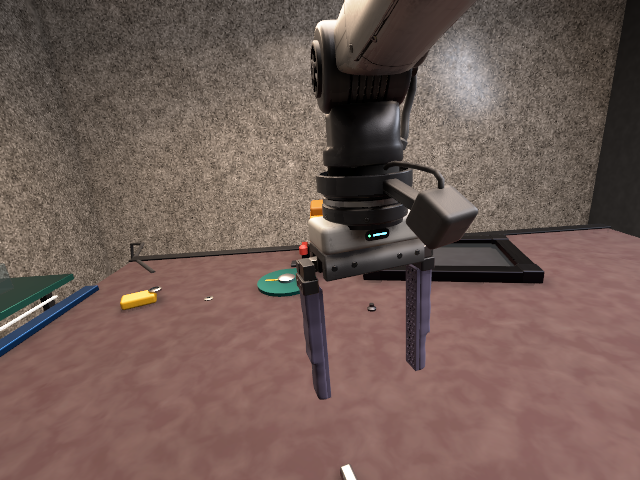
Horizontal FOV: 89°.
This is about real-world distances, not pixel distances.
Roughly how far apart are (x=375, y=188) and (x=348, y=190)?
1.7 centimetres

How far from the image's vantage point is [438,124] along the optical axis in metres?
2.747

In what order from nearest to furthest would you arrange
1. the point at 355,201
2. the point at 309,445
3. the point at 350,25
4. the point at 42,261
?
the point at 350,25
the point at 355,201
the point at 309,445
the point at 42,261

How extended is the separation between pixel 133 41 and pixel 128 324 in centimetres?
267.2

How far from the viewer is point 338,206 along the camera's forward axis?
22.2 centimetres

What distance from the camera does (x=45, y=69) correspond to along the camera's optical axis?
2544 millimetres

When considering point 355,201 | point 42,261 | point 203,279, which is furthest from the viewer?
point 42,261

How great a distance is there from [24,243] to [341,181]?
291.4cm

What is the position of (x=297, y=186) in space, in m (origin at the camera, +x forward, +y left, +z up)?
(2.903, 0.200, 0.477)

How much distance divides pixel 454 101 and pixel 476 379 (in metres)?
2.678

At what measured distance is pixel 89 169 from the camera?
2862 mm

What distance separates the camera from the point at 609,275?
2.919 ft

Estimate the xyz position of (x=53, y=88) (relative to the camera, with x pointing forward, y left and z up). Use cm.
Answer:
(260.8, 213.3, 121.2)

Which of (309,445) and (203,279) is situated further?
(203,279)

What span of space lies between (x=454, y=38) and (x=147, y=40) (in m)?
2.413

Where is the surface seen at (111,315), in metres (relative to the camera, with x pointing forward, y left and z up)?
(0.885, 0.566, -0.205)

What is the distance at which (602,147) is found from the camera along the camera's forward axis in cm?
278.5

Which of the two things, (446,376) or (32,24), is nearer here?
(446,376)

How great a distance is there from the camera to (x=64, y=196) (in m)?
2.641

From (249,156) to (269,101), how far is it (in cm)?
48.2

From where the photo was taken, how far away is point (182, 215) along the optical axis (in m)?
2.984

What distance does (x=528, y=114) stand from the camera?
2.722 meters

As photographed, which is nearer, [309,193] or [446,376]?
[446,376]
